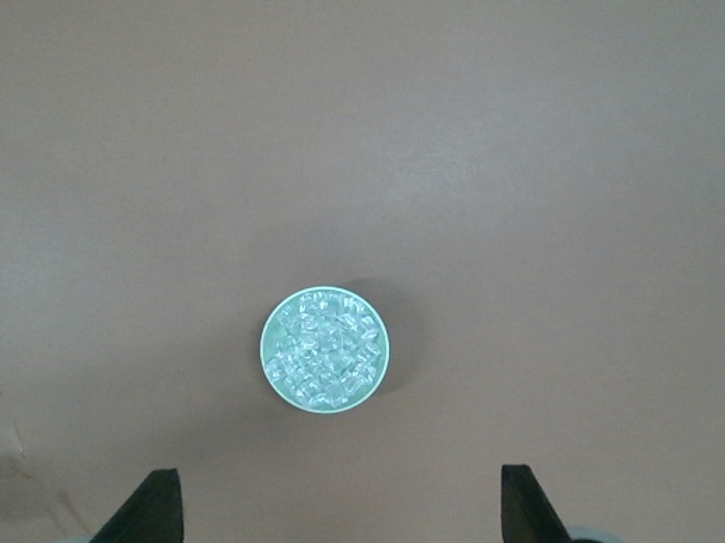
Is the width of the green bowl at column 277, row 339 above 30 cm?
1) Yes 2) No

2)

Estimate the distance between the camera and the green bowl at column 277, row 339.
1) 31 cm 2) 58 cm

2)

